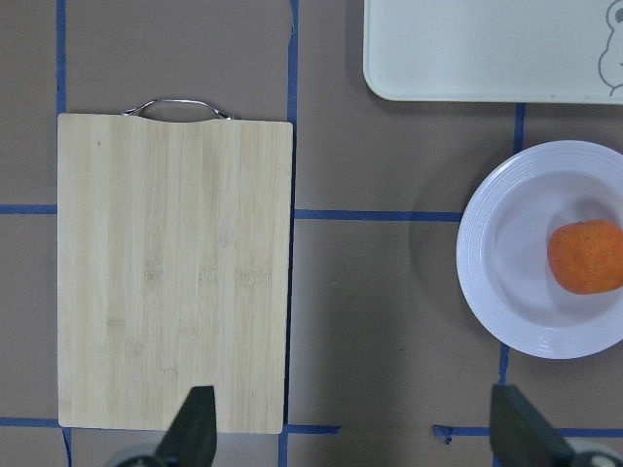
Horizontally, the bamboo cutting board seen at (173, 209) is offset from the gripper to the left.
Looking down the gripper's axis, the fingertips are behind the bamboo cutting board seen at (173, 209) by 31 cm.
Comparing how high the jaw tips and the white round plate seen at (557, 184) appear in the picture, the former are lower.
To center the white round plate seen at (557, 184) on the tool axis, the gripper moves 23 cm to the right and 7 cm up.
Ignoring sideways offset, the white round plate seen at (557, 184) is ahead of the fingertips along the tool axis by 31 cm.
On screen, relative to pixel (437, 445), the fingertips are higher.
